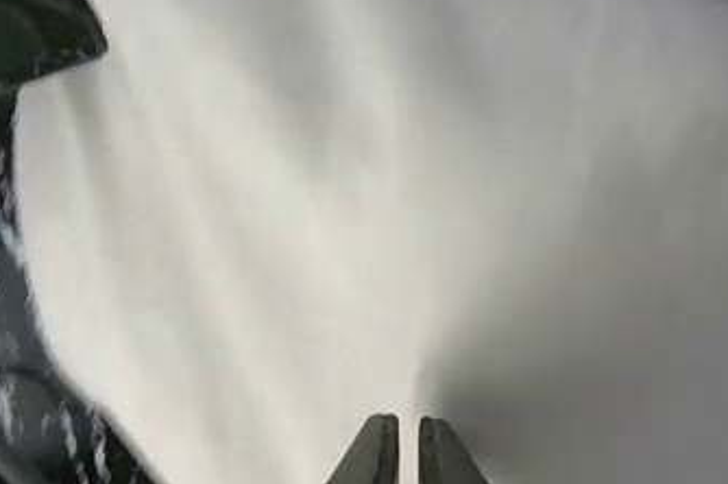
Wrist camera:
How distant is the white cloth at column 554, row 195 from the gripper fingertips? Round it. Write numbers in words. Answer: Five centimetres
